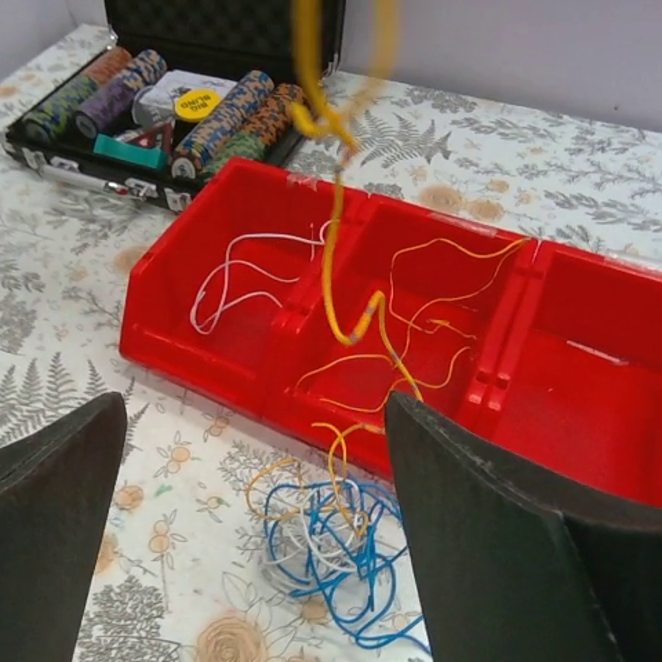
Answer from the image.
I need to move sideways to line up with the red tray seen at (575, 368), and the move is 22.7 cm right.
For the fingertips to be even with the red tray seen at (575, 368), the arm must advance 14.9 cm.
